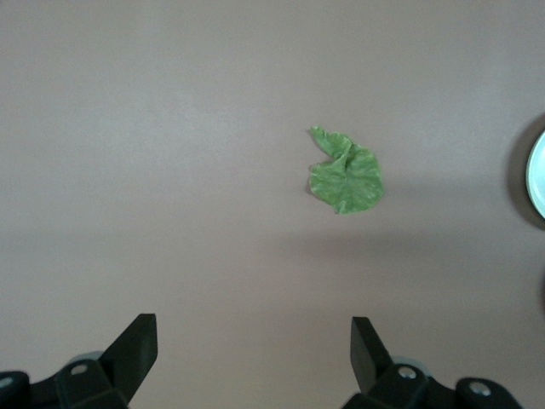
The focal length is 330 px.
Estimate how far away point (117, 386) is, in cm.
11.6
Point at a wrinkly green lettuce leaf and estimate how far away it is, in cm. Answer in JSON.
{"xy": [347, 182], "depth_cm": 50.7}
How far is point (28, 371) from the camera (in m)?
0.57
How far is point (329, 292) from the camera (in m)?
0.54
